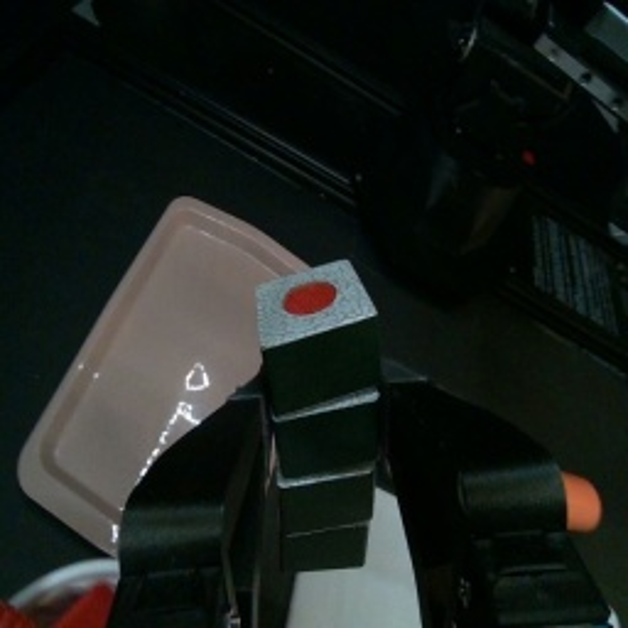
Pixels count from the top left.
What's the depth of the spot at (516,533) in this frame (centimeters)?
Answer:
~7.3 cm
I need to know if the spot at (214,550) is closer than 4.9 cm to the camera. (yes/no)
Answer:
no
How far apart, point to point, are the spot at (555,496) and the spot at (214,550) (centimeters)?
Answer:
~6.5 cm
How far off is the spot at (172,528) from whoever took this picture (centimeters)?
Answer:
~6.9 cm
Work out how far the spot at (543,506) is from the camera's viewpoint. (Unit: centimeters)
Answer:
~7.3 cm
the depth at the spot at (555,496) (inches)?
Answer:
~2.9 in
